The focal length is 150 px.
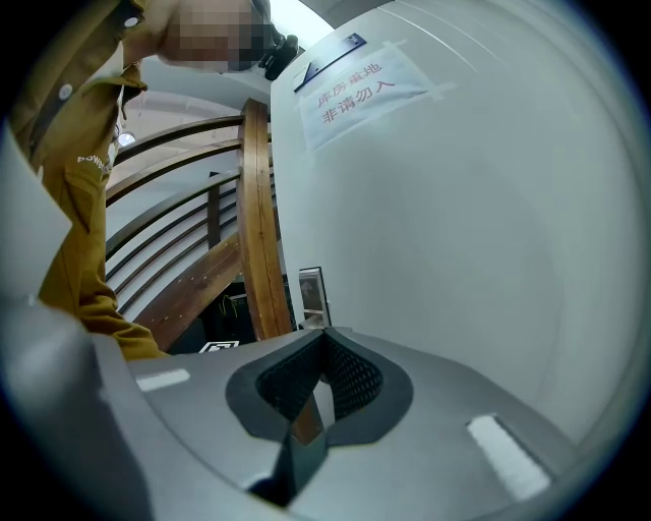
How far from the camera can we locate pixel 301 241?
0.373 meters

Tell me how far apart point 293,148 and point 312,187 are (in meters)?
0.160

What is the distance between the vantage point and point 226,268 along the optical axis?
0.680 metres

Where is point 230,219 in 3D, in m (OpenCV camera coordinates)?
(-1.273, -0.518, 1.804)

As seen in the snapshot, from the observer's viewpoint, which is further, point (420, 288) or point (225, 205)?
point (225, 205)

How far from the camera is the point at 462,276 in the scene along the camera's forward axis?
0.176 meters

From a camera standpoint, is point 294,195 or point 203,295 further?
point 203,295

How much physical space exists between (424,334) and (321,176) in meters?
0.368

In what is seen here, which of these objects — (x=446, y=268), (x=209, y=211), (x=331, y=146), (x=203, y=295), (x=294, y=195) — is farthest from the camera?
(x=209, y=211)

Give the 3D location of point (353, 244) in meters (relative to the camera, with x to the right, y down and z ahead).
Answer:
(0.050, -0.026, 0.286)

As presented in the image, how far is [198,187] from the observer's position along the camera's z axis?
533 mm

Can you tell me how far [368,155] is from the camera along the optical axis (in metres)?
0.248

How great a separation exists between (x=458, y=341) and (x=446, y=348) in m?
0.023

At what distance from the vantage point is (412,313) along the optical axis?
225mm

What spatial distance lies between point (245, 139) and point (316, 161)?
69.2 centimetres

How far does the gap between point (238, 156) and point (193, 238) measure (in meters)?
1.404

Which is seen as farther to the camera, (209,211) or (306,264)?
(209,211)

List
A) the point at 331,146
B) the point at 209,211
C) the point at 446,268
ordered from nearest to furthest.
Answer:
the point at 446,268
the point at 331,146
the point at 209,211

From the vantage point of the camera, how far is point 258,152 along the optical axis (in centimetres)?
71.4

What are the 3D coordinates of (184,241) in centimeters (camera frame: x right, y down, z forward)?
(-167.0, -19.8, 142.0)

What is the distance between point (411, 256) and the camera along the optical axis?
0.731 feet

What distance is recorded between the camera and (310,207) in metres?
0.347

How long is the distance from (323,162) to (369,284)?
0.918ft
